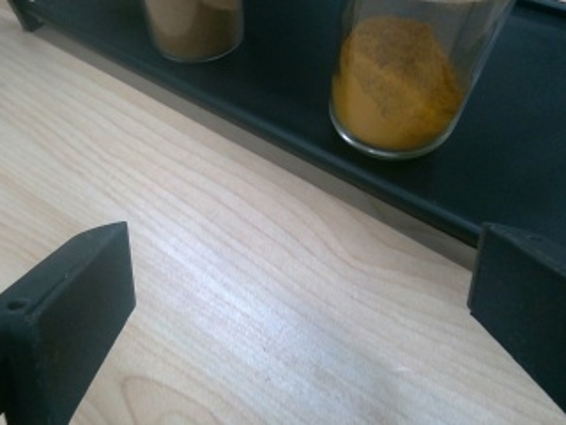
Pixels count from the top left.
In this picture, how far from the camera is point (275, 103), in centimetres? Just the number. 19.4
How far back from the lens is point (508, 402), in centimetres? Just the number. 12.6
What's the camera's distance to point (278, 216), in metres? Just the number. 0.168
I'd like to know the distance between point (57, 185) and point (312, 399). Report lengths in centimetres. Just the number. 15.0
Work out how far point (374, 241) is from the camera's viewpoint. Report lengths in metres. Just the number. 0.161
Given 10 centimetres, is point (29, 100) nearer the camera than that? no
